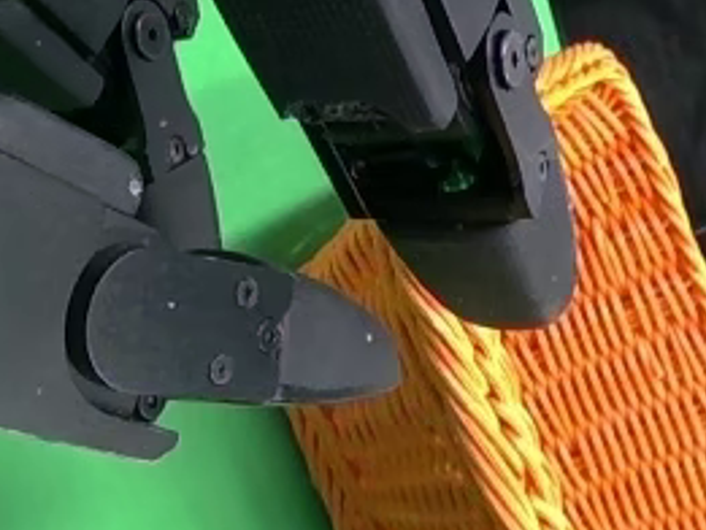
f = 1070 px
Estimate, in the real 3D scene, the distance from point [474, 515] to the basket located at [645, 436]. (Unit: inches) Number only.
6.8
depth from camera for point [17, 236]
(Unit: inches) Number only.
4.2
Does the basket located at [645, 436] lie farther from the camera than point [93, 355]?
yes
Is point [701, 60] less than 70 inches away from where the picture was taken?
yes
For point [426, 204] and point [474, 515], which is farther from the camera?
point [474, 515]
how far apart point [93, 355] and point [704, 271]
(Unit: inches) Number only.
13.1
